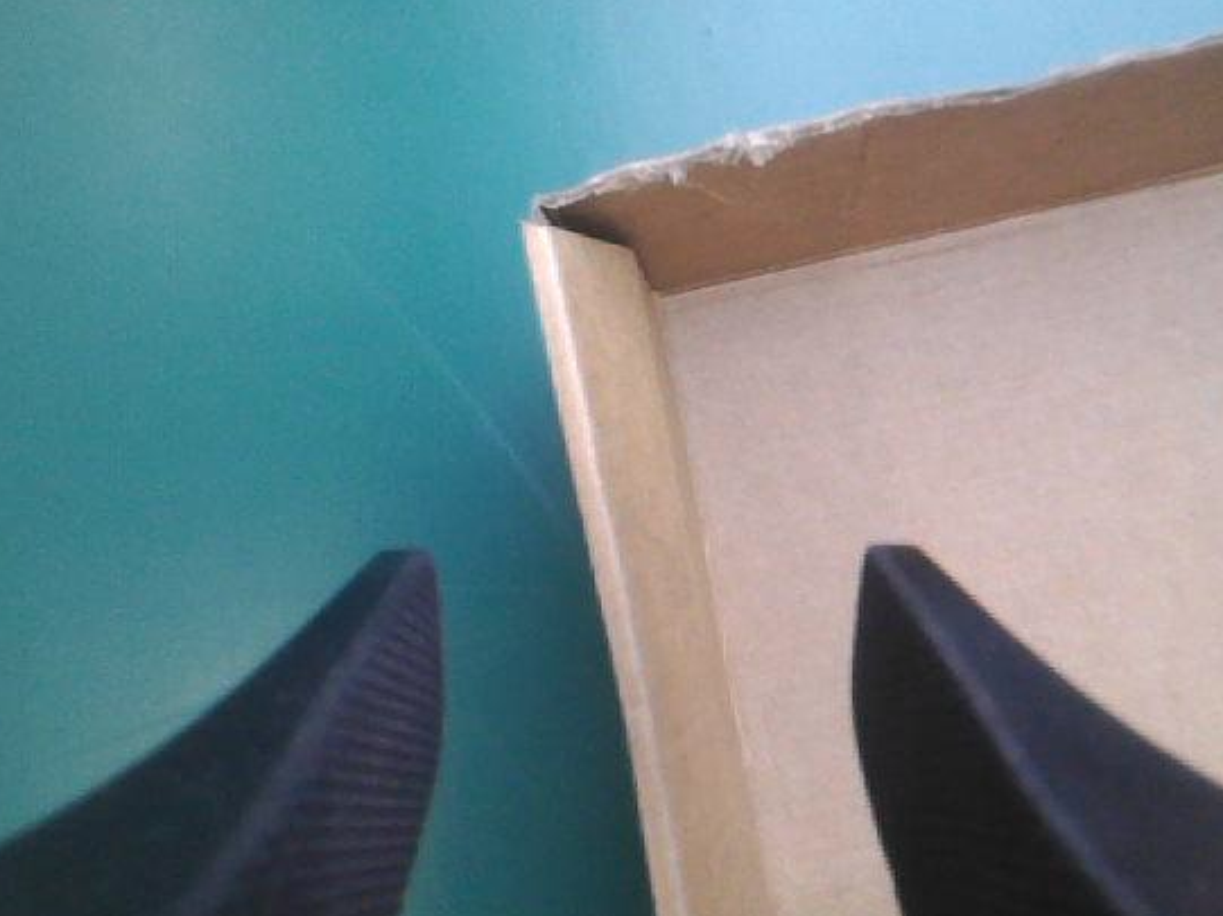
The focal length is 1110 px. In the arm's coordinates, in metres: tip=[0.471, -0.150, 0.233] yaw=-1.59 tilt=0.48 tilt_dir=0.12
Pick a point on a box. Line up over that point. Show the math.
Box: pixel (1041, 333)
Where the gripper would land: (694, 530)
Error right in the picture ≈ 0.083 m
Error up in the picture ≈ 0.046 m
Picture right, in the arm's axes = (cos(yaw), sin(yaw)) = (cos(-1.59), sin(-1.59)) = (-0.019, -1.000)
Picture up, in the arm's axes = (-sin(yaw), cos(yaw)) = (1.000, -0.019)
Move = error right × picture right + error up × picture up = 0.083 × (-0.019, -1.000) + 0.046 × (1.000, -0.019) = (0.044, -0.084) m
Target = tip + move = (0.471, -0.150) + (0.044, -0.084) = (0.515, -0.234) m
Length of the move = √(0.044² + (-0.084)²) = 0.095 m
Already lined up (within 0.02 m)? 0.095 ≥ 0.02, so no
